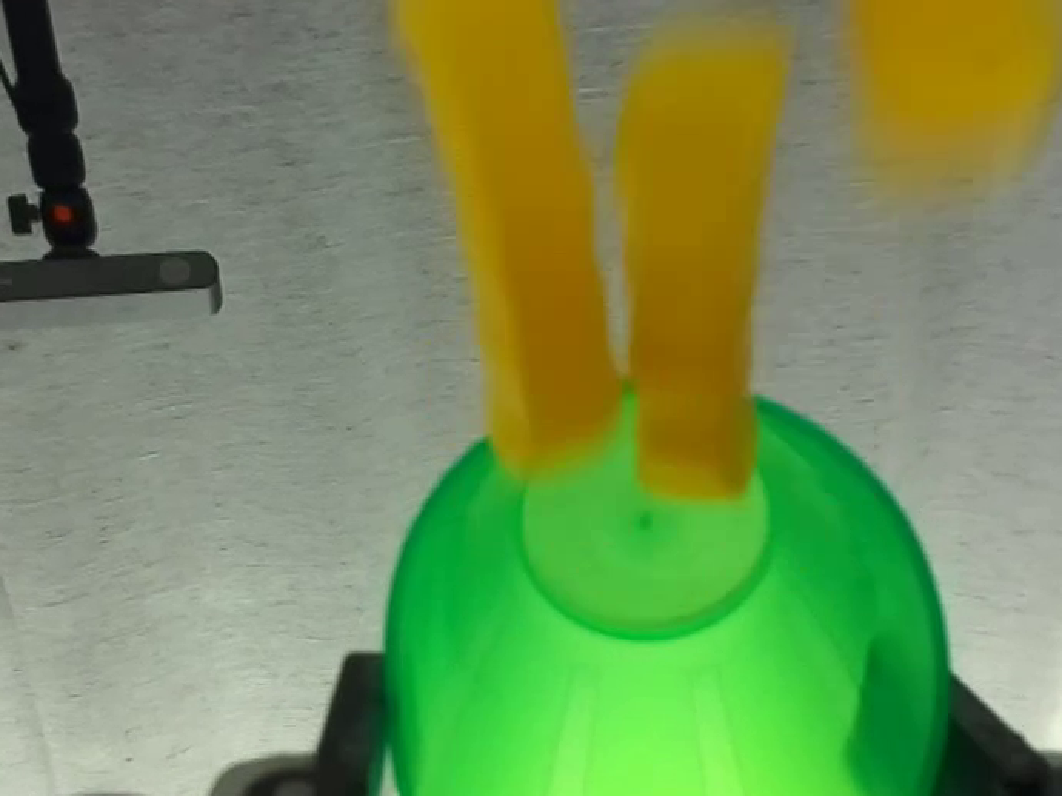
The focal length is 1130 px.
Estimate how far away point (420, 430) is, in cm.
105.4
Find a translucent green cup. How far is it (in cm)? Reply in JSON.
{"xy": [670, 656], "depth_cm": 15.2}
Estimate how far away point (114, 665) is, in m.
1.055
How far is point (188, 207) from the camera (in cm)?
94.0
